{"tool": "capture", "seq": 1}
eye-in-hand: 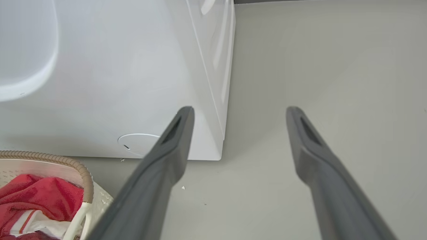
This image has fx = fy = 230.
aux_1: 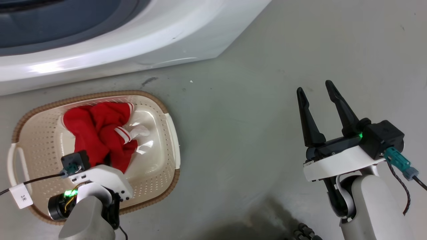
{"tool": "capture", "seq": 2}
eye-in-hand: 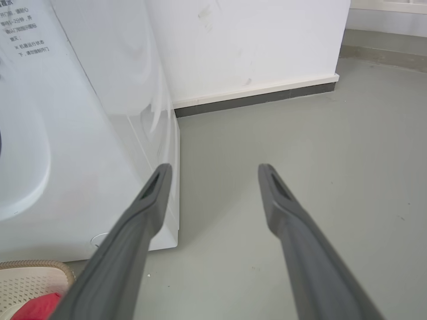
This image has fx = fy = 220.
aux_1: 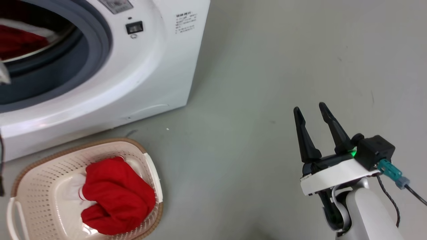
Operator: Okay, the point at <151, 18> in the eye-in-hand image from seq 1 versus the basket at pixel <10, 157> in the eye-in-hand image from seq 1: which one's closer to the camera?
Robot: point at <151, 18> in the eye-in-hand image from seq 1
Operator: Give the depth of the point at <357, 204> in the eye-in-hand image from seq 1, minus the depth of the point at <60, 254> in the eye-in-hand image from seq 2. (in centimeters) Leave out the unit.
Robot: -41.5
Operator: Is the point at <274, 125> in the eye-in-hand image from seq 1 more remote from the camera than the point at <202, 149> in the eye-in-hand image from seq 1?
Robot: Yes.
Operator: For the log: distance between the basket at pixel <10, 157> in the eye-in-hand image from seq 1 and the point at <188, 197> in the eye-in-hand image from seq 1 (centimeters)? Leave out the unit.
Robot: 29.7
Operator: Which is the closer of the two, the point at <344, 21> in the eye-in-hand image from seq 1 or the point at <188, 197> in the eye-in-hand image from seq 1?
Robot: point at <188, 197> in the eye-in-hand image from seq 1
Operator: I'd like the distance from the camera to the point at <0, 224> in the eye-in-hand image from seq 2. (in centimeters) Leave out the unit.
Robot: 37.9
